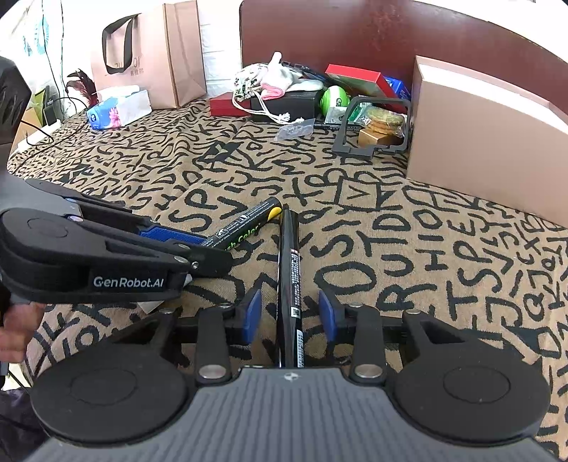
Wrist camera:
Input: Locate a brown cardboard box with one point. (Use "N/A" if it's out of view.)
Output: (479, 142)
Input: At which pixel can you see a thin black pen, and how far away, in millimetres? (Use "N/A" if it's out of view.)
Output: (289, 256), 174 millimeters
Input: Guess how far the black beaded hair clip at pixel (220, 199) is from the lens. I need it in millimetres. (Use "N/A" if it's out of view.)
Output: N/A
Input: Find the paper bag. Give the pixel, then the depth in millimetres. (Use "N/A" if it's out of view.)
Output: (159, 60), 433 millimeters
